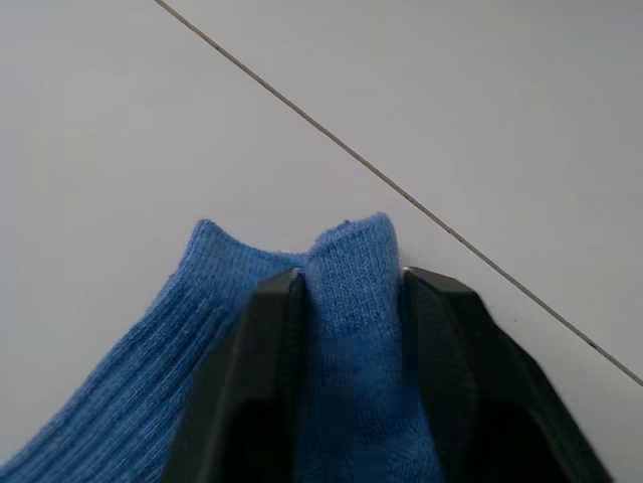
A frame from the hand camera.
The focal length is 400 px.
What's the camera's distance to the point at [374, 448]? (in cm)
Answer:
8.3 cm
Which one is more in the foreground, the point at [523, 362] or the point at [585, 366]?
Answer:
The point at [523, 362]
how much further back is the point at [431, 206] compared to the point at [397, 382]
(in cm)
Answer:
5.0 cm
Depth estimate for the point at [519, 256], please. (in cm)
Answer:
12.7 cm
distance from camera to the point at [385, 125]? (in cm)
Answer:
15.2 cm
